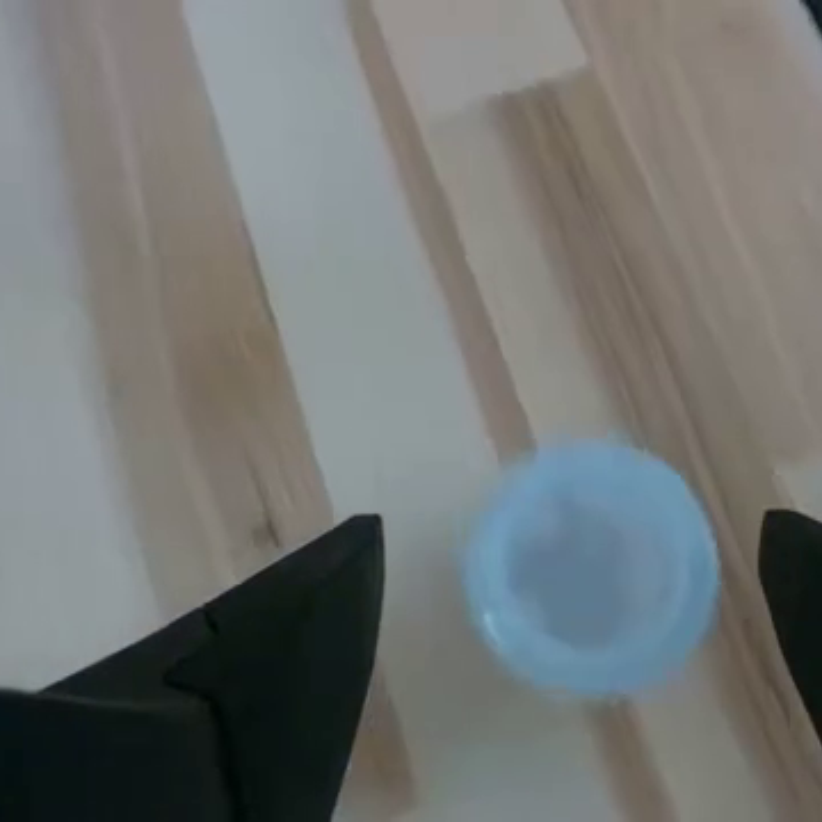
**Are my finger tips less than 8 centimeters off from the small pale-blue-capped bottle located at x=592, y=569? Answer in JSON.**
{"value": true}

